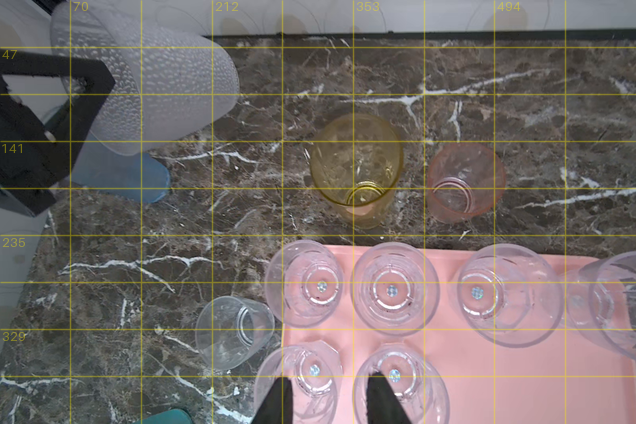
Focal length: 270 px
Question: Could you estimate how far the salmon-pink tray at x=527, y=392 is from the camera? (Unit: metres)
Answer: approx. 0.294 meters

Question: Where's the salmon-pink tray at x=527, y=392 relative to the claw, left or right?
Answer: right

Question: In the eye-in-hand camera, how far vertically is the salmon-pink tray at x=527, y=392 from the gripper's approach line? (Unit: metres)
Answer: down: 0.188 meters

